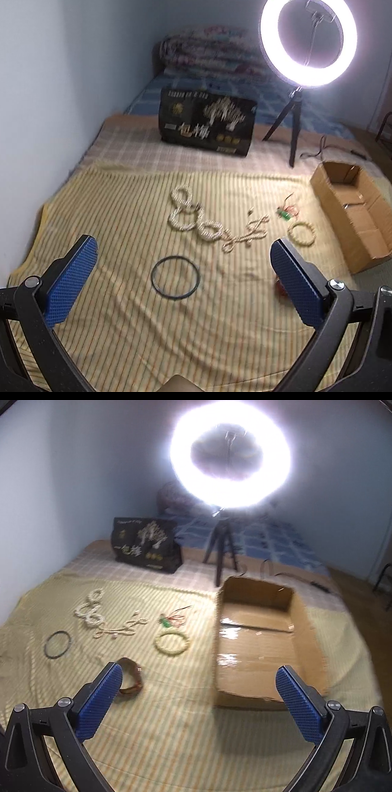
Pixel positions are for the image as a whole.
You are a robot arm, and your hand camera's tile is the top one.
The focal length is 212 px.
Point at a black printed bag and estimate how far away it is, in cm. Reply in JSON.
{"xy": [205, 125], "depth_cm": 50.0}
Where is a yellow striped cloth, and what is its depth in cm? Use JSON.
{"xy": [120, 308], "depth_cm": 24.6}
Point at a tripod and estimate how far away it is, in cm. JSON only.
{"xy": [307, 35], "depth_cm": 32.9}
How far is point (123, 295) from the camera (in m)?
0.262
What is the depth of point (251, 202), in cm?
40.5
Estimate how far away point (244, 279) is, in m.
0.285
